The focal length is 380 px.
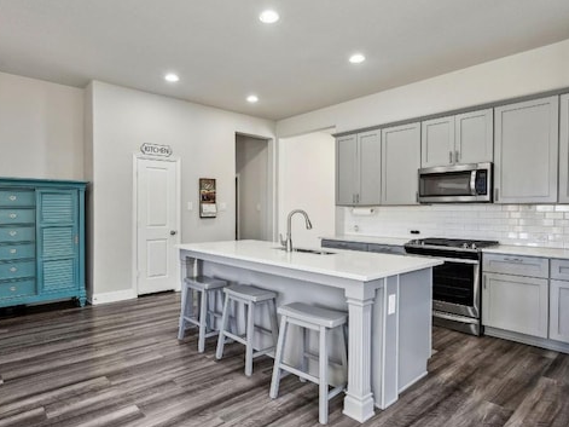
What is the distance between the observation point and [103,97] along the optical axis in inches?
188

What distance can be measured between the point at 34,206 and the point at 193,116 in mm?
2566

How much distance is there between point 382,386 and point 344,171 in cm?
358

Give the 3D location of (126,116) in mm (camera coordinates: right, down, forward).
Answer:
(-2149, -1309, 4982)

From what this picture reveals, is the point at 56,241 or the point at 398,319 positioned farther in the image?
the point at 56,241

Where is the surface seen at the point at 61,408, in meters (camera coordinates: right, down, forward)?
(-1.42, 1.23, 2.28)

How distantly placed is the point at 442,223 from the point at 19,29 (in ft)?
16.4

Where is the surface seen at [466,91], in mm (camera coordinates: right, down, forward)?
(2018, -1362, 4443)

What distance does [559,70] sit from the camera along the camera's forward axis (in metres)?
3.85

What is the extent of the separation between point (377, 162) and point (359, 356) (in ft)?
11.0

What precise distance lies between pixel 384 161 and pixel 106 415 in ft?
13.8

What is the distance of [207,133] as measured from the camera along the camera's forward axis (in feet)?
19.4

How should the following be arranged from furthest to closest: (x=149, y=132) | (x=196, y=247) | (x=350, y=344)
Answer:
(x=149, y=132)
(x=196, y=247)
(x=350, y=344)

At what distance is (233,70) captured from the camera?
4.43 meters

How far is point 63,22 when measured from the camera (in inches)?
125

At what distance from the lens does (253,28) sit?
3.41m

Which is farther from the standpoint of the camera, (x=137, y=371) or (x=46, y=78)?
(x=46, y=78)

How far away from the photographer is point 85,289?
15.3ft

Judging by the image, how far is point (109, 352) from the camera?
3184 millimetres

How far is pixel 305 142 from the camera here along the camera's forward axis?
24.6 ft

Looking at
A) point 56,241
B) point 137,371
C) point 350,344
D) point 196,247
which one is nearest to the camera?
point 350,344

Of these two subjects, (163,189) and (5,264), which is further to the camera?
(163,189)

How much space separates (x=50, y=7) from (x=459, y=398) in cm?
422
